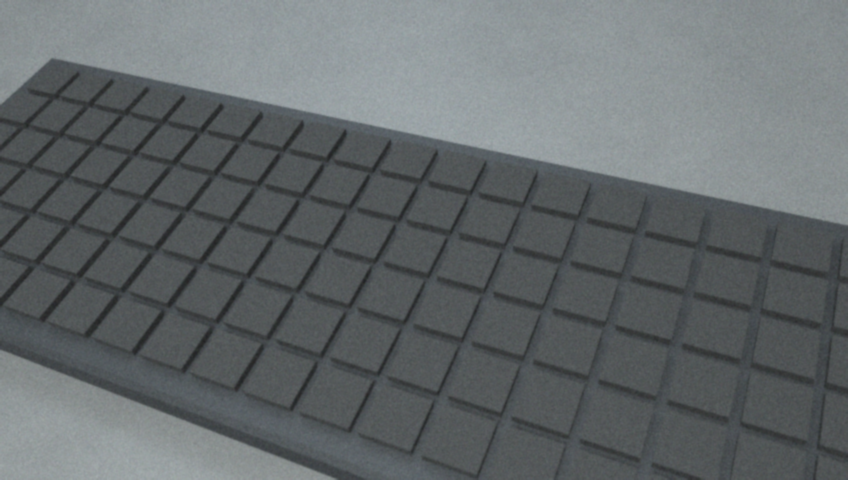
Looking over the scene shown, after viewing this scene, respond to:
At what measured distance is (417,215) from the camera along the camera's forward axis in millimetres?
262

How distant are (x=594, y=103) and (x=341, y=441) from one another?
175mm

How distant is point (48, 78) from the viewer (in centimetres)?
33.7

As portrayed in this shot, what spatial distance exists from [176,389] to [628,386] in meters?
0.13

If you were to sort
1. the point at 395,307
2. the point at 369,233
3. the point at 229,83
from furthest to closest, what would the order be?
the point at 229,83 → the point at 369,233 → the point at 395,307

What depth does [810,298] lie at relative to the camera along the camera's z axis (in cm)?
22.5

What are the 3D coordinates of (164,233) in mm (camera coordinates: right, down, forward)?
(-91, -2, 270)

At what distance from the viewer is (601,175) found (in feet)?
0.88

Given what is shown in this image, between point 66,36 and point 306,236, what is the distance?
0.21m

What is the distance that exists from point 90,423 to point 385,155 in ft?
0.44

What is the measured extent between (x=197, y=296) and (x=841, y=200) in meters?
0.22

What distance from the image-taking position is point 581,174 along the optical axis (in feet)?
0.89

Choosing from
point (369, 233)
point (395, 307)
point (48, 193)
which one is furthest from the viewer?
point (48, 193)

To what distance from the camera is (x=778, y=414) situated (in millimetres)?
203

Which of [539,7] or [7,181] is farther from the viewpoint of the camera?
[539,7]

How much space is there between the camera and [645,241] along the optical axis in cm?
24.4

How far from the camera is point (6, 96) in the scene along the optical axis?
1.184 ft

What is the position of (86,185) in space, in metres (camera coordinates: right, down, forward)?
(-0.129, -0.021, 0.294)

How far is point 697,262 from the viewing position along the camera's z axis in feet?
0.79

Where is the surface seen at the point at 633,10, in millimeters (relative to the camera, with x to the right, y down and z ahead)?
(95, -104, 351)

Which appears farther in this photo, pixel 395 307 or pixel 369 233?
pixel 369 233

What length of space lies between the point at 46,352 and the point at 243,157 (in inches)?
3.77
